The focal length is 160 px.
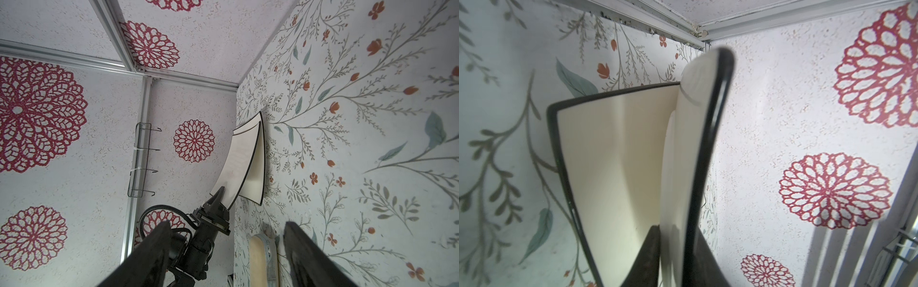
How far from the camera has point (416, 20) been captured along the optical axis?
0.498 feet

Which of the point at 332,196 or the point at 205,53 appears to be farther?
the point at 205,53

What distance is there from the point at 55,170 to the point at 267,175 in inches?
26.67

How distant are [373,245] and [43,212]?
2.677ft

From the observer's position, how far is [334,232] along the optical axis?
216mm

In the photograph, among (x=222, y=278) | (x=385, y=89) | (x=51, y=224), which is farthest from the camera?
(x=222, y=278)

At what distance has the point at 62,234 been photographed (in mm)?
509

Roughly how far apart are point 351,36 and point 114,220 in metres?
0.758

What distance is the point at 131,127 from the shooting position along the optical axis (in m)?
0.606

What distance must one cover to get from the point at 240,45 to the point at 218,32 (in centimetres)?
8.1

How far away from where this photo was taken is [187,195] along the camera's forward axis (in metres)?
0.632

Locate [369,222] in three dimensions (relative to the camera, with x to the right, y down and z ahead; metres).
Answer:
(0.157, 0.086, 0.177)

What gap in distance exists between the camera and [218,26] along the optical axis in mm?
443

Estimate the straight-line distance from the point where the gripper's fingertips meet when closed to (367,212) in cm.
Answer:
18.1

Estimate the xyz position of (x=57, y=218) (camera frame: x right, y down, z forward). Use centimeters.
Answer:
(-54.4, 23.6, 51.1)

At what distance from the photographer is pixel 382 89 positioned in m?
0.174

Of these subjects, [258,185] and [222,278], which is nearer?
[258,185]

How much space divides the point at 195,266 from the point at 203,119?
1.579 ft

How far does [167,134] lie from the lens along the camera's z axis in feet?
2.111

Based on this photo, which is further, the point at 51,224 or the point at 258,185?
the point at 51,224

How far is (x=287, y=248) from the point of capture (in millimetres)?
89

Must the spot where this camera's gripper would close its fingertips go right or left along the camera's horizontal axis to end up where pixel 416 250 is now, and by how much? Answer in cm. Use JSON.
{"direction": "right", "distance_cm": 16.7}

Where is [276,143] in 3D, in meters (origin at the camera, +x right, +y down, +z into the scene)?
(0.110, 0.008, 0.364)

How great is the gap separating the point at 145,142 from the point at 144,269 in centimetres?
59.3

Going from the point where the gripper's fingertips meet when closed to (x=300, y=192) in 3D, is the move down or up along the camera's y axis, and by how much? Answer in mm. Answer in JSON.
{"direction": "down", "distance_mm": 35}

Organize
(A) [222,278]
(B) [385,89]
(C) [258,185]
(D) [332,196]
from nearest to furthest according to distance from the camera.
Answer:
(B) [385,89], (D) [332,196], (C) [258,185], (A) [222,278]

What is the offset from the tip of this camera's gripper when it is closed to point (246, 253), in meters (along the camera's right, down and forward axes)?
(0.056, 0.270, 0.388)
